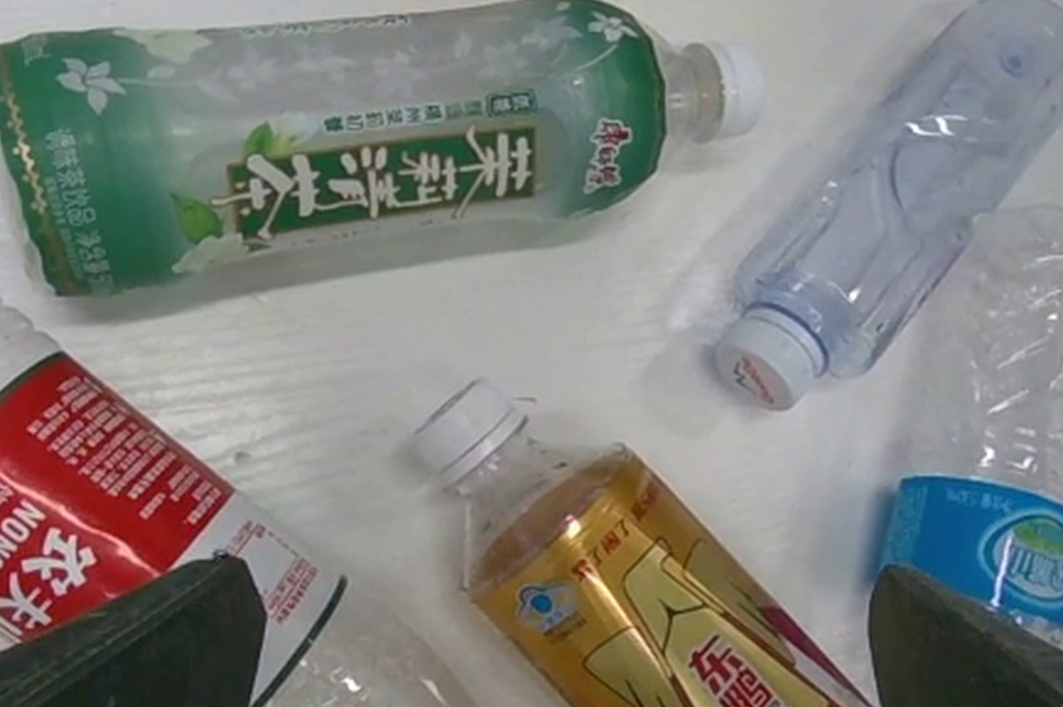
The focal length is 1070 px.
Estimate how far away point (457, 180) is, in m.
0.290
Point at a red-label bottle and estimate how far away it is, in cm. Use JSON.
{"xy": [92, 514], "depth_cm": 23.9}
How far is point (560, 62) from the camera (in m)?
0.291
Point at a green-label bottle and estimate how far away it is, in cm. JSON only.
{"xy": [349, 146], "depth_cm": 27.1}
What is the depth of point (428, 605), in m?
0.331
